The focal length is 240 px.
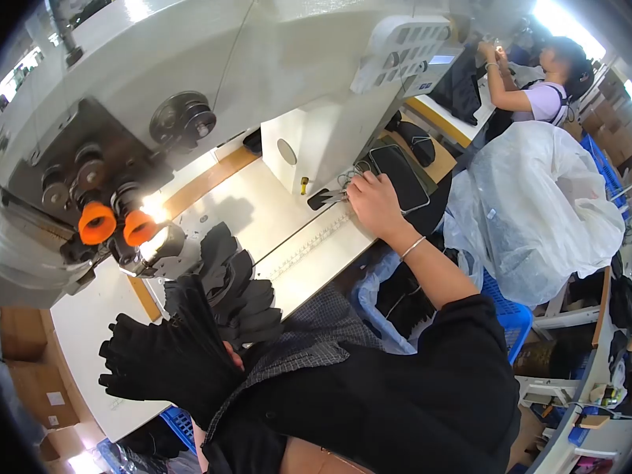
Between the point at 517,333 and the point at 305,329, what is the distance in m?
0.767

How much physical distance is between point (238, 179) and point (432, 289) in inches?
16.92

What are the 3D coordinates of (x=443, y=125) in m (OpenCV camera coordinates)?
(0.409, -0.365, 0.648)

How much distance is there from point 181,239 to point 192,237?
0.443 ft

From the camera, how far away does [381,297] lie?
78.8cm

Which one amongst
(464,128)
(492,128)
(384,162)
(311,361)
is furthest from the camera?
(492,128)

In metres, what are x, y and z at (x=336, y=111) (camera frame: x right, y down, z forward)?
(0.020, -0.136, 0.236)

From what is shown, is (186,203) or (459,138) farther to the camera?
(459,138)

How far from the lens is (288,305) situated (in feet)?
1.388

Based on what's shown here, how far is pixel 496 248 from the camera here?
0.543 metres

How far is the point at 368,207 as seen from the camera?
413 mm

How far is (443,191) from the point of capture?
57.0 centimetres

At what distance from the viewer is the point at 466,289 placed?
34.7 centimetres

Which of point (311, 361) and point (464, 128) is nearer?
point (311, 361)

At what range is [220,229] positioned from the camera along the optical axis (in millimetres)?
427

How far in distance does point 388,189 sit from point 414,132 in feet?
0.772

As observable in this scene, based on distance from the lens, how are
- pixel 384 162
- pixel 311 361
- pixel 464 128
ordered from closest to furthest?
pixel 311 361 → pixel 384 162 → pixel 464 128

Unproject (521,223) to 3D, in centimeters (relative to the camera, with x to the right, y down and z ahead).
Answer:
(55.7, -3.2, 48.6)

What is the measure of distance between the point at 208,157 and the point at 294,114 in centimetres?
29.7

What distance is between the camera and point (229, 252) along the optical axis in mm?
415

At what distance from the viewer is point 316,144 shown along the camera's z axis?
1.006 ft

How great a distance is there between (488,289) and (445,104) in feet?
2.188

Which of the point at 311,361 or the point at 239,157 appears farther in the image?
the point at 239,157
